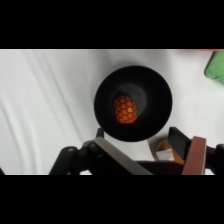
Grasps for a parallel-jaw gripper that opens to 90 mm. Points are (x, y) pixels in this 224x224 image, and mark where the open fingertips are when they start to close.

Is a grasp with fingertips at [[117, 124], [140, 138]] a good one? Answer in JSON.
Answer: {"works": false, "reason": "slips"}

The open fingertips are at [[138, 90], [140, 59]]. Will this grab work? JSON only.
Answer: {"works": true}

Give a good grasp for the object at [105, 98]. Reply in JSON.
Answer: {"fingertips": [[115, 142], [117, 110]]}

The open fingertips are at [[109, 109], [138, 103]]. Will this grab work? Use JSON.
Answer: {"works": true}

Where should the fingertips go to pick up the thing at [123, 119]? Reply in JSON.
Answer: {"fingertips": [[110, 115], [137, 101]]}

